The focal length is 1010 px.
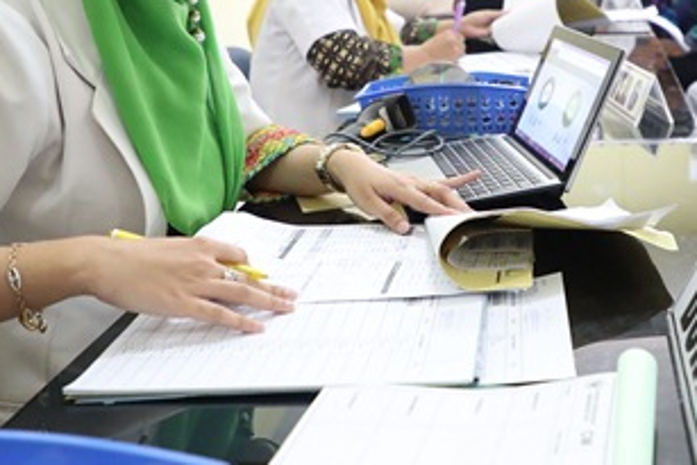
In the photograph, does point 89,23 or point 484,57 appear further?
point 484,57

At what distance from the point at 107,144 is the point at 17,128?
0.13m

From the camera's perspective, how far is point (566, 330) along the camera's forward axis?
2.82 feet

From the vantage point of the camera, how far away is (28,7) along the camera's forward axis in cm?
124

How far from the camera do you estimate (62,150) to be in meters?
1.24

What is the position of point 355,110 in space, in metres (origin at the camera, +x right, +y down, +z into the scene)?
(0.02, -0.26, 2.17)

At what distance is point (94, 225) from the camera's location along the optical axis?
126 cm

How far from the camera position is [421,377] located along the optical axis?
794 mm

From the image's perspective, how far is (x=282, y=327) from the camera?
924 millimetres

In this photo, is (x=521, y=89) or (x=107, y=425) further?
(x=521, y=89)

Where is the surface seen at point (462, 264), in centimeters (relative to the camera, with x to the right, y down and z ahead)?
(11, 3, 101)

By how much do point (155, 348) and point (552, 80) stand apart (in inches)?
31.8

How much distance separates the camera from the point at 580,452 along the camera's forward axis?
25.7 inches

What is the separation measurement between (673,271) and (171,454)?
61 centimetres

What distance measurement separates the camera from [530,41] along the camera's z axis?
2383 mm

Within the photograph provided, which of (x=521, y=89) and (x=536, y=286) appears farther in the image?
(x=521, y=89)

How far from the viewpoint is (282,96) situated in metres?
2.68

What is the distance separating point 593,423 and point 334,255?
478mm

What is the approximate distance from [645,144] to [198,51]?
714 millimetres

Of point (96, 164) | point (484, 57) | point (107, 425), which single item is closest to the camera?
point (107, 425)

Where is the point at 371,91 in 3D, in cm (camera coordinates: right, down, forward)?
(4, -26, 184)

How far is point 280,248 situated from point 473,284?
270mm

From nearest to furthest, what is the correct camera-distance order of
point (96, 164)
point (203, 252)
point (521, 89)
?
point (203, 252) → point (96, 164) → point (521, 89)
